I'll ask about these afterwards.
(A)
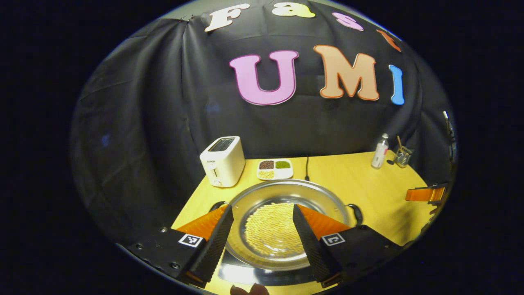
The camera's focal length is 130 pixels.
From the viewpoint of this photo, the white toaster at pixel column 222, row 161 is 42.1 cm away.
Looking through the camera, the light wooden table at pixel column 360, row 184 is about 40.1 cm away.
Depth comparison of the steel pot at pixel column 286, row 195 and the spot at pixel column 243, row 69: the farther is the spot at pixel column 243, row 69.
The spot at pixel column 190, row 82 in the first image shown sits 52.1 cm from the camera.
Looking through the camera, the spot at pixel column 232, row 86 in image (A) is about 52.5 cm away.
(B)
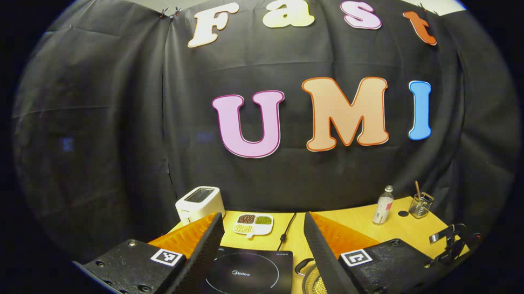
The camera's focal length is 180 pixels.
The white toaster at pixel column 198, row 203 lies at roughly 55.9 cm from the camera.
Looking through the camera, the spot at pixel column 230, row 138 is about 69.8 cm away.
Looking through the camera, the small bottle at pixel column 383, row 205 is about 46.7 cm away.
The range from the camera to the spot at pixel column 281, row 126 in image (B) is 63.5 cm.
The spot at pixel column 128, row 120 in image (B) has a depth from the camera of 59.2 cm.
